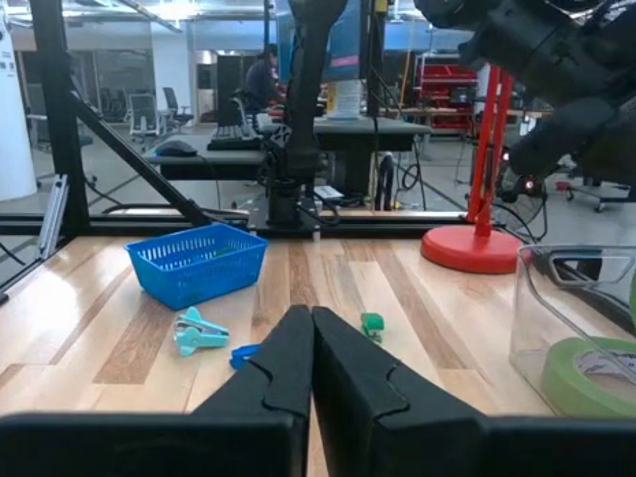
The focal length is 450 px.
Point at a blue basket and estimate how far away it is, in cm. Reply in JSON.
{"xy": [196, 264], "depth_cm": 49.9}
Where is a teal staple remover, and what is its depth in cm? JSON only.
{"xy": [200, 334], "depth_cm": 43.3}
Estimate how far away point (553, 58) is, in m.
0.340
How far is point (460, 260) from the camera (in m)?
0.624
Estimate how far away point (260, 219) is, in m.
0.784
